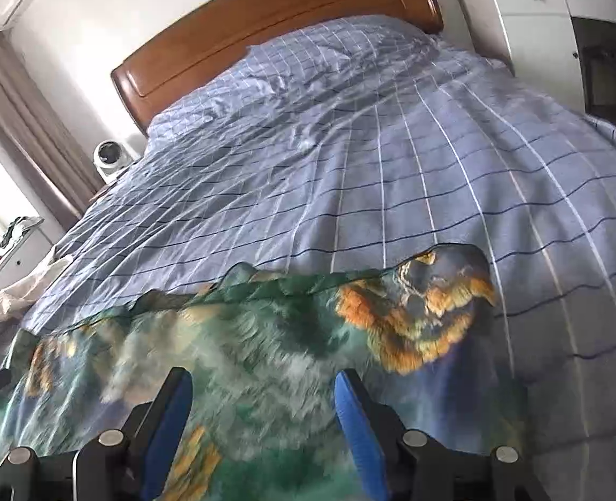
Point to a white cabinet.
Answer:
(530, 24)

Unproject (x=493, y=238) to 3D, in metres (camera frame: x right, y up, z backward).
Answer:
(0.164, 0.015, -0.256)

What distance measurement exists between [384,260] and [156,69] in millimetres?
1925

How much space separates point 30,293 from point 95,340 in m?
0.599

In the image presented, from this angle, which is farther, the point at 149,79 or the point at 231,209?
the point at 149,79

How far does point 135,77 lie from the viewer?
5.304 feet

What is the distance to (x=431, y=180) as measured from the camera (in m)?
0.353

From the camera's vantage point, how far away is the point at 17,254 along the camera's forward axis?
5.371 ft

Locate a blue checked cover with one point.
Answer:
[375,157]

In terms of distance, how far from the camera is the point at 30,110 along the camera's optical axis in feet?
5.337

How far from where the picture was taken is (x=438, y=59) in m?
0.840

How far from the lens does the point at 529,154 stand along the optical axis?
30.7 centimetres

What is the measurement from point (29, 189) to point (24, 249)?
45.1cm

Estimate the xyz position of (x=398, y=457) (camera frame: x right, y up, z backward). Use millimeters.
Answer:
(25, -50, -68)

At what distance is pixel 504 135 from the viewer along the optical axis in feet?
1.172

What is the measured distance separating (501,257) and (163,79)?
6.476 ft

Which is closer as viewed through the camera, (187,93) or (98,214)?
(98,214)

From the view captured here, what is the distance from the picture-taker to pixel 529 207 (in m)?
0.259

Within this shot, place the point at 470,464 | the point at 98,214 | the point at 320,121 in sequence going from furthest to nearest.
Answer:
the point at 98,214
the point at 320,121
the point at 470,464
